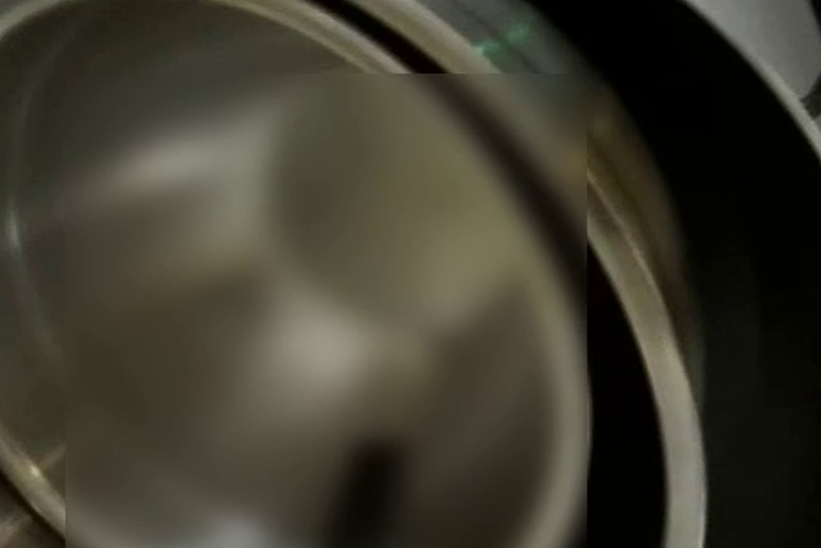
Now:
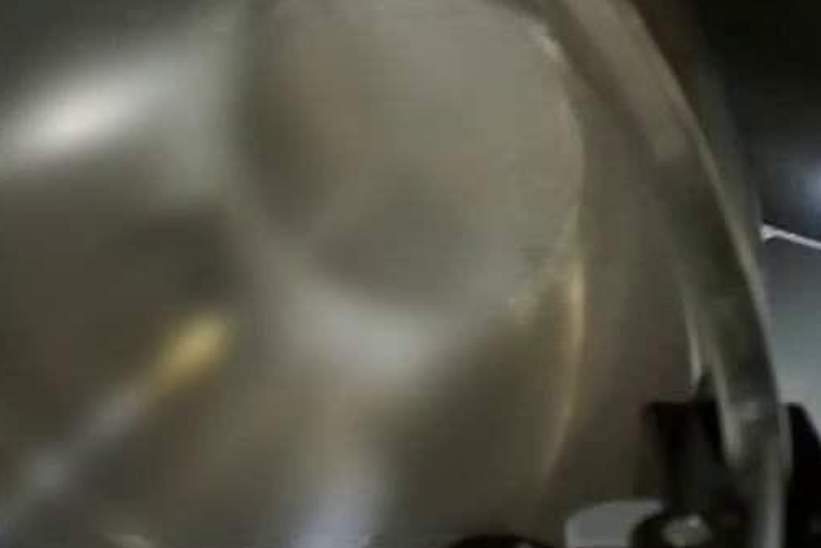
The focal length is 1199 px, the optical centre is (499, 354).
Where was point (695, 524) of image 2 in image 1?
on the gripper
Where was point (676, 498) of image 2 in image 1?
on the gripper
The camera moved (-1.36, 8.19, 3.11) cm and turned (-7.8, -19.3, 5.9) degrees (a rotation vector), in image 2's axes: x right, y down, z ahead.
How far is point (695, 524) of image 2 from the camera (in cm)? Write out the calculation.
Match in image 1: it moves with the camera, so can't triangulate
Depth by eye ≈ 12.8 cm
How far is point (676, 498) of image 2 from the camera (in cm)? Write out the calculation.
Match in image 1: it moves with the camera, so can't triangulate
Depth by eye ≈ 14.1 cm
